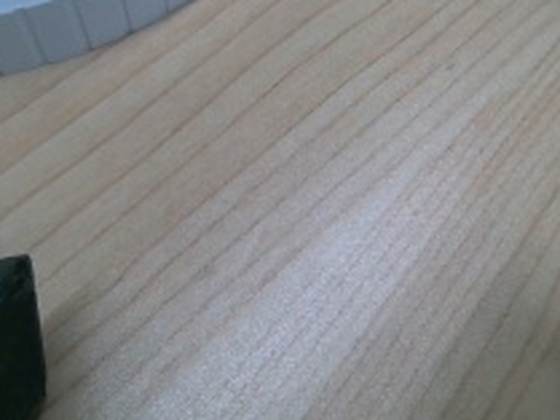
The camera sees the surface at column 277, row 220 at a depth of 11cm.
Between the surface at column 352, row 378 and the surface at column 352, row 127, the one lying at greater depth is the surface at column 352, row 127.
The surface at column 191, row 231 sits 11cm from the camera.
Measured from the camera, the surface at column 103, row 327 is 10cm away.
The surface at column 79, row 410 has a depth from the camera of 9cm.
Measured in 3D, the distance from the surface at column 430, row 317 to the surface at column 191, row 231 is 5cm.
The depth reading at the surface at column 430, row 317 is 10cm.
